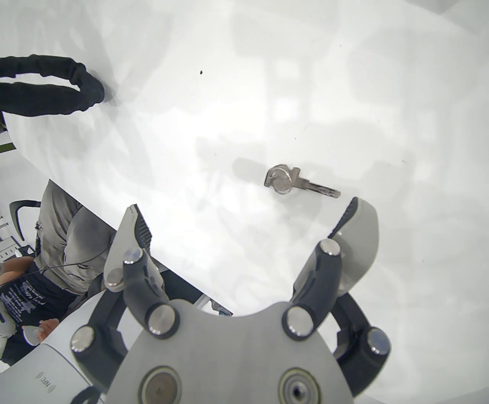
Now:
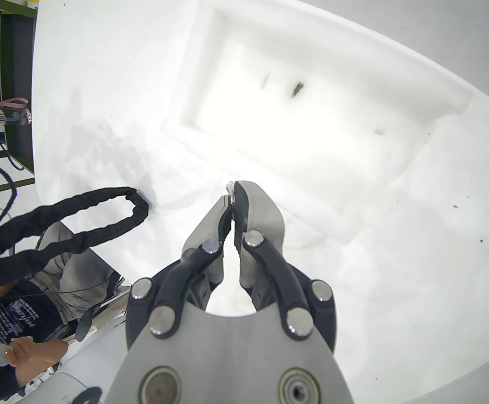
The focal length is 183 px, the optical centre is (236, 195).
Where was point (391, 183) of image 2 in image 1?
out of view
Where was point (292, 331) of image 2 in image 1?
on the gripper
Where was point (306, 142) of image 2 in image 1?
out of view
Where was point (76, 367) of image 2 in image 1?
[58, 339]
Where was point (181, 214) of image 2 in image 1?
[151, 86]
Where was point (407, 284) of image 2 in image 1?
out of view
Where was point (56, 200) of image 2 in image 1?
[25, 140]
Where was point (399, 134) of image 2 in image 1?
out of view
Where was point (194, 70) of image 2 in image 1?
out of view
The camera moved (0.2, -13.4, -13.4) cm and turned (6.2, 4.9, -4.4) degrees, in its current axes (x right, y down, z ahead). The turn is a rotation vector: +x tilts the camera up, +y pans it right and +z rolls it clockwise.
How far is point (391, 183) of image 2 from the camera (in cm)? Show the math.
In image 1: out of view, so can't triangulate
Estimated depth ~ 18.4 cm
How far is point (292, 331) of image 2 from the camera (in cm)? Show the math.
In image 1: it moves with the camera, so can't triangulate
Estimated depth ~ 5.3 cm
